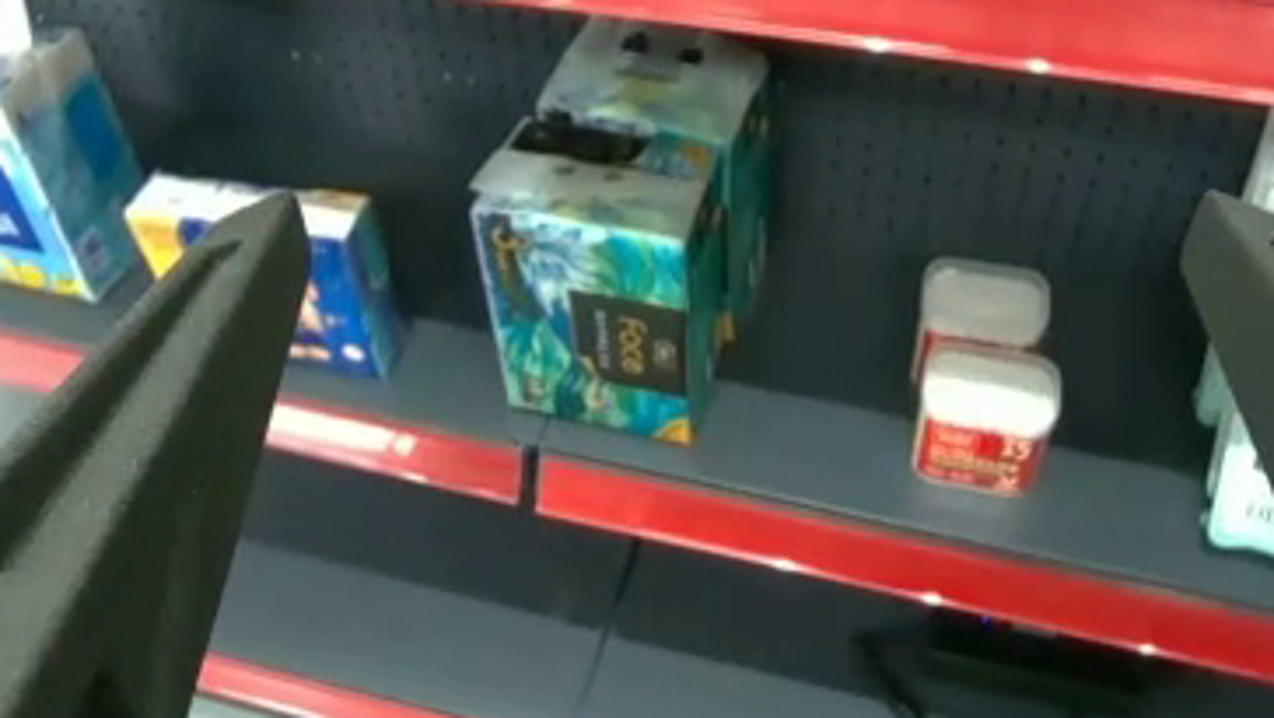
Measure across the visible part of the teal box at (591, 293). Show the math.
Real span ≈ 19.2 cm
Opposite edges: (579, 418), (608, 133)
Apparent span = √((608 - 579)² + (418 - 133)²) = 286 px
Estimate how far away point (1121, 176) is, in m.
0.808
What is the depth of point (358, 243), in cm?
73.8
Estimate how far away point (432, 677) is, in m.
0.979
